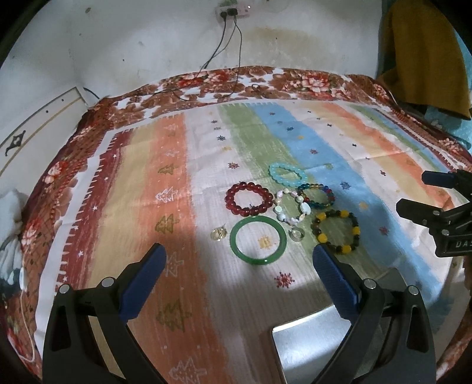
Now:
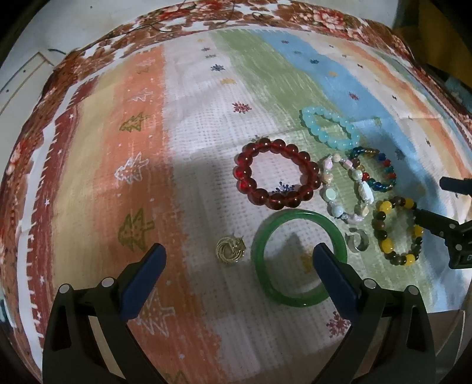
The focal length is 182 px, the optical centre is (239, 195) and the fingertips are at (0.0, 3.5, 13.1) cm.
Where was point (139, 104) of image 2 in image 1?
[170, 158]
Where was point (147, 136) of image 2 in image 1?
[177, 178]
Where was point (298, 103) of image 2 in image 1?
[269, 161]
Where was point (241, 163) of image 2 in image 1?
[228, 194]
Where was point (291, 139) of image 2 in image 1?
[260, 182]
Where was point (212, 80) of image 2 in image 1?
[217, 147]
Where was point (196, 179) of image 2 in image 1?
[204, 201]
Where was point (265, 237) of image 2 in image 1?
[238, 228]
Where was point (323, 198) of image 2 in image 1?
[274, 211]
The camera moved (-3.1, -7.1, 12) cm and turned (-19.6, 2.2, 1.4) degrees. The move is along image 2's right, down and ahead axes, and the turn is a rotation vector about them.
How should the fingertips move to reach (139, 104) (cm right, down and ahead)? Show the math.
Match in image 1: (170, 158)
Lens distortion: too large to triangulate
Depth: about 20.2 cm
Right of the camera: about -14.0 cm
Down from the camera: about -12.6 cm
Offset = (right, down, depth) - fingertips = (-14.0, -12.6, 20.2) - (0.0, 3.5, 13.1) = (-14.0, -16.1, 7.1) cm
Between the fingers? no
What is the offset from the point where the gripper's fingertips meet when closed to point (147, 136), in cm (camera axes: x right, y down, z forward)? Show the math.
Match in image 1: (177, 178)
Lens distortion: too large to triangulate
Depth: about 17.5 cm
Right of the camera: about -10.1 cm
Down from the camera: about -6.5 cm
Offset = (right, down, depth) - fingertips = (-10.1, -6.5, 17.5) - (0.0, 3.5, 13.1) = (-10.1, -10.0, 4.4) cm
Between the fingers? no
